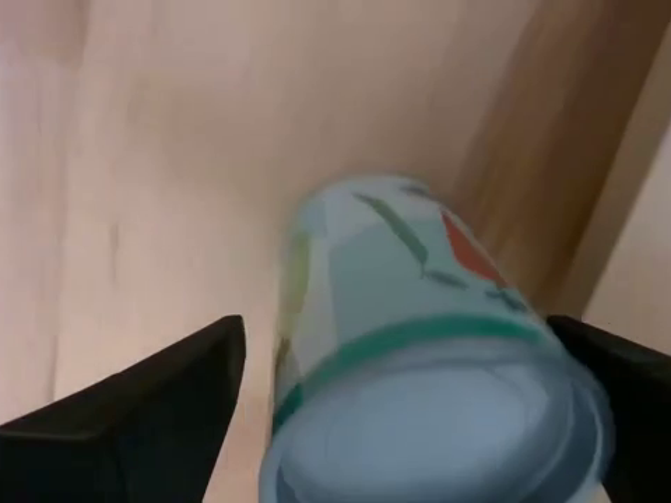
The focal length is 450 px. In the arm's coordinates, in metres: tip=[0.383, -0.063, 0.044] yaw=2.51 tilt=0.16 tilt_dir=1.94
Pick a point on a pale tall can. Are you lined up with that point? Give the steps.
Pale tall can: pixel (404, 350)
Going straight down, the gripper lands at: (402, 332)
Error right in the image: about -0.007 m
Error up in the image: about 0.017 m, after correcting for the viewing angle (in raw pixels, the point is below the landing spot)
Image right, in the arm's axes = (cos(yaw), sin(yaw)) = (cos(2.51), sin(2.51)) = (-0.807, 0.590)
Image up, in the arm's axes = (-sin(yaw), cos(yaw)) = (-0.590, -0.807)
Move = error right * image right + error up * image up = -0.007 * (-0.807, 0.590) + 0.017 * (-0.590, -0.807) = (-0.004, -0.018) m
Target = tip + move = (0.383, -0.063) + (-0.004, -0.018) = (0.379, -0.081) m
Length of the move = sqrt((-0.004)^2 + (-0.018)^2) = 0.018 m
Lined up (within 0.02 m)? 0.018 < 0.02, so yes
